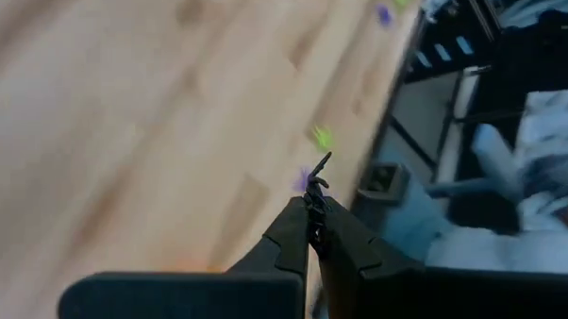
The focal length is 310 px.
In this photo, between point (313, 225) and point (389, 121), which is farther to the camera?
point (389, 121)

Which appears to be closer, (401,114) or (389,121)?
(389,121)

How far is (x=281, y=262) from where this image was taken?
62mm

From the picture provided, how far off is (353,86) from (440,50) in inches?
15.18

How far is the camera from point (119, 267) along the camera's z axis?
219mm

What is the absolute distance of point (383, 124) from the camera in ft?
1.34

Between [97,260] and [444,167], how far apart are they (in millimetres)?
2448

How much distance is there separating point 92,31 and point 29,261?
0.523ft

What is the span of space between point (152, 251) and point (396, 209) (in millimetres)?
252

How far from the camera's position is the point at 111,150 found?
220 mm

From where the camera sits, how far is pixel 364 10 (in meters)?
0.40

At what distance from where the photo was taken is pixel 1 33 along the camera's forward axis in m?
0.19

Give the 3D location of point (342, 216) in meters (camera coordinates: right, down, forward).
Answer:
(0.017, 0.016, 0.088)

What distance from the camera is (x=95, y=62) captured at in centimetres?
21.6

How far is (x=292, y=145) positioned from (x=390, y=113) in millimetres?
178

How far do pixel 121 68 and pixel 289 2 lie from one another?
0.19m

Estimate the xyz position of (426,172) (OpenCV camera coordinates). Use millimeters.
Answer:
(983, 88, 2108)

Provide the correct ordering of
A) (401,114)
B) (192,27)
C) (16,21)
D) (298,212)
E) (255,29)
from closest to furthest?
1. (298,212)
2. (16,21)
3. (192,27)
4. (255,29)
5. (401,114)

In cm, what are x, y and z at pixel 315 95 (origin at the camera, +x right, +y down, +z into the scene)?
(3.5, -7.1, 33.9)

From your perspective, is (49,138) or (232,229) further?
(232,229)

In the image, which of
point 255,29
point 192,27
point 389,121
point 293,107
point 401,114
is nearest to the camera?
point 192,27

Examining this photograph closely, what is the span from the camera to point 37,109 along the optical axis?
196 mm

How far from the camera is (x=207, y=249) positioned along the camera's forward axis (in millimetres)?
258
